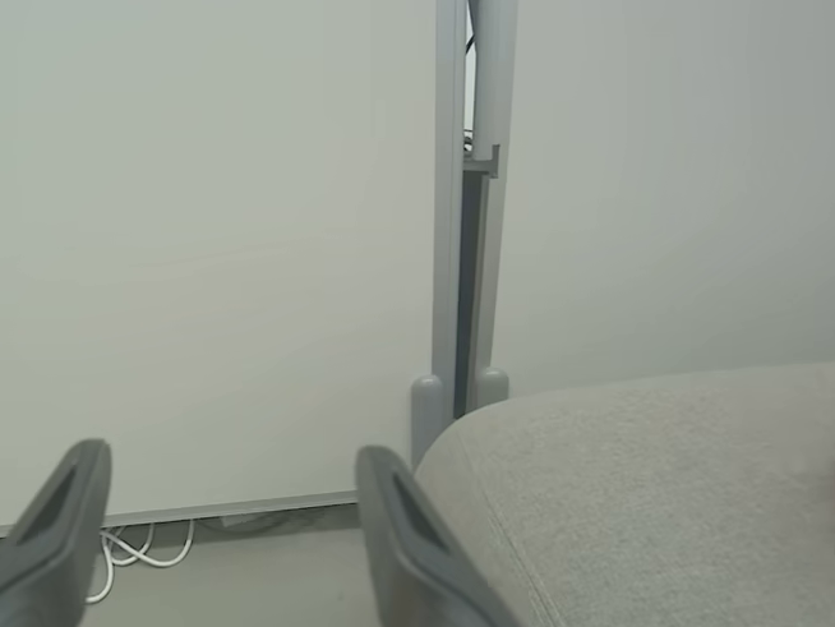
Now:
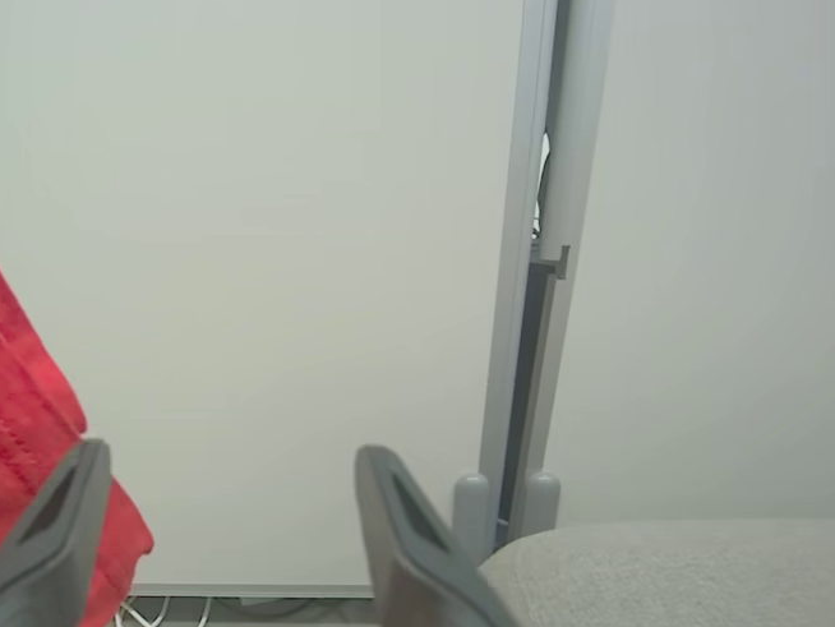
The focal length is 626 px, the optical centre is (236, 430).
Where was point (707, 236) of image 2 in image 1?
[627, 125]
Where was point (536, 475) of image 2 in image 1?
[485, 371]
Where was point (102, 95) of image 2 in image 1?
[33, 29]
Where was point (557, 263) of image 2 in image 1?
[489, 164]
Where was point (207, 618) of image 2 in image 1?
[191, 540]
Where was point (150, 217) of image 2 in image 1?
[93, 150]
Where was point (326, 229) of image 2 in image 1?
[266, 147]
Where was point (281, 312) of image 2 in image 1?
[231, 234]
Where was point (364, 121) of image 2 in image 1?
[293, 36]
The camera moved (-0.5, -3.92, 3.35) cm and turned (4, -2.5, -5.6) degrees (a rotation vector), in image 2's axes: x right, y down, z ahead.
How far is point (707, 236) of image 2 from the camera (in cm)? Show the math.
Match in image 1: (627, 125)
Lens distortion: too large to triangulate
Depth by eye ≈ 60.5 cm
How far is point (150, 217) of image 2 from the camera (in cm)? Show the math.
Match in image 1: (93, 150)
Lens distortion: small
With the camera's turn undone = (93, 150) rotated by (-4, 2.5, 5.6) degrees = (150, 192)
Disparity in y = 192 - 217 = -25 px
Pixels from centre = 192 - 430 = -238 px
Depth = (focal length · move down - pixels from centre · move ahead) / disparity = (626 · (-3.92) - (-238) · 3.35) / (-25) = (-2453.92 - (-797.3)) / (-25) = -1656.62 / (-25) = 66.3 cm
